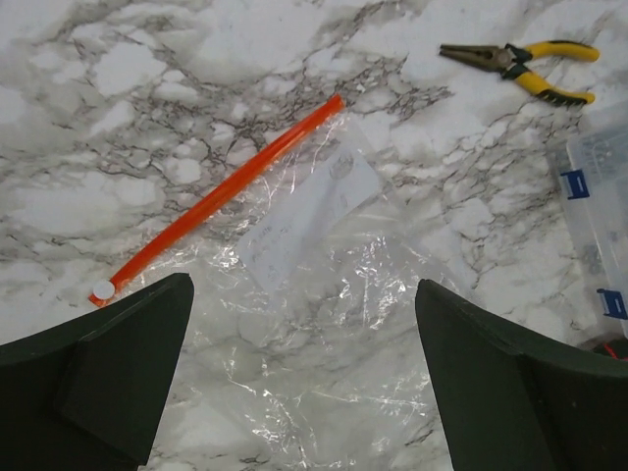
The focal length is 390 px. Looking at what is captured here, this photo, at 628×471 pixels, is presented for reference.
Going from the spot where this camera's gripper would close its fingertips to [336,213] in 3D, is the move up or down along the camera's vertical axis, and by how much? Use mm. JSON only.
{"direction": "up", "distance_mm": 43}

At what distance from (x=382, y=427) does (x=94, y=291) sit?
0.278 m

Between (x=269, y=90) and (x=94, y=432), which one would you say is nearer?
(x=94, y=432)

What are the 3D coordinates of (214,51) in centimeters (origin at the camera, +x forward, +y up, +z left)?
(32.9, 16.3, 8.8)

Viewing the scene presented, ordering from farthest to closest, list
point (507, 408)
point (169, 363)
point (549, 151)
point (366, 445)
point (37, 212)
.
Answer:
point (549, 151) → point (366, 445) → point (37, 212) → point (169, 363) → point (507, 408)

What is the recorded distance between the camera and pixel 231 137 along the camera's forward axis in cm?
33.1

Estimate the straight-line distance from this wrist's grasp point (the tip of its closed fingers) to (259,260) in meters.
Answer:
0.191

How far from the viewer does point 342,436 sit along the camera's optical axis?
346mm

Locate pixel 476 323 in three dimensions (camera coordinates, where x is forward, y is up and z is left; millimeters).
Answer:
(97, -21, -40)

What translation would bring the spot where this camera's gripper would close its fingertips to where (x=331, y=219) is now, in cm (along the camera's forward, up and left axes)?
(19.6, 3.7, -1.9)

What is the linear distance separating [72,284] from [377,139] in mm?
288

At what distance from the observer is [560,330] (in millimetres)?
382

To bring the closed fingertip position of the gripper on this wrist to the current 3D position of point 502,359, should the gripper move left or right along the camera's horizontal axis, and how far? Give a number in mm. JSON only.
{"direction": "right", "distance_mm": 44}

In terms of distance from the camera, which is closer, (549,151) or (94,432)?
(94,432)

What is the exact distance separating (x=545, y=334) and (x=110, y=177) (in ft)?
1.407

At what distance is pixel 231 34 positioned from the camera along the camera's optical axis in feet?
1.088

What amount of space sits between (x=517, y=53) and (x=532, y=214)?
6.07 inches

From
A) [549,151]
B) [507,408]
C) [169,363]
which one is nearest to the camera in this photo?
[507,408]

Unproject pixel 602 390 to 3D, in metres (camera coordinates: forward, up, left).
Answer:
(0.051, -0.020, -0.038)

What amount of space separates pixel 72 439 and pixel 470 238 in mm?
352

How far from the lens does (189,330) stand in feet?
1.068

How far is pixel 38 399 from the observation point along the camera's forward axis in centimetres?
6.9

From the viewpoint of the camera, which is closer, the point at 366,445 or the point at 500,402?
the point at 500,402

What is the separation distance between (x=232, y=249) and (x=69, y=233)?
13.2cm

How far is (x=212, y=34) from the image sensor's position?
1.080 ft

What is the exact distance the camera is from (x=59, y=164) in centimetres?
31.0

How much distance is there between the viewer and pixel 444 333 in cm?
11.5
